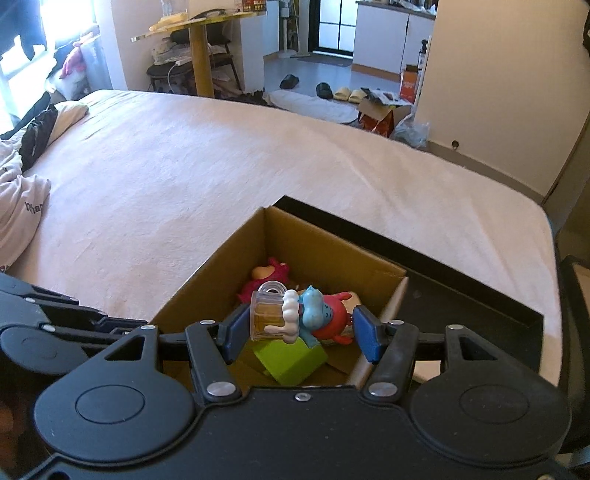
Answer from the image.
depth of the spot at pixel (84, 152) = 22 inches
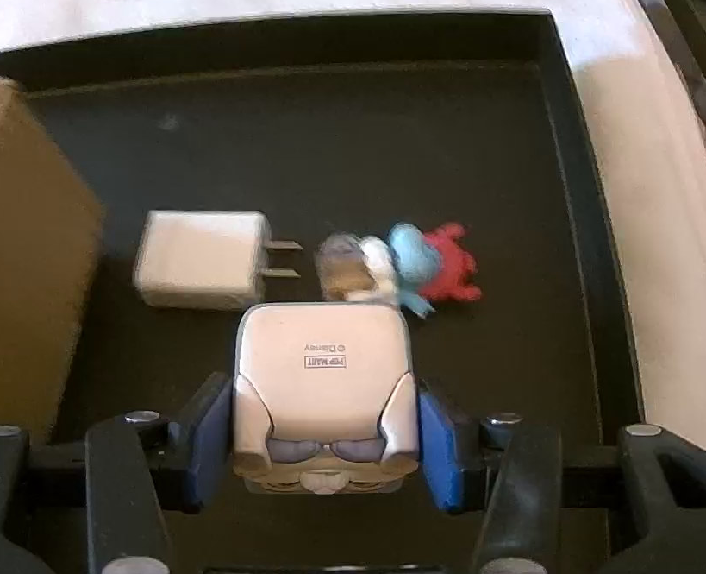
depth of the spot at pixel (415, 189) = 10 inches
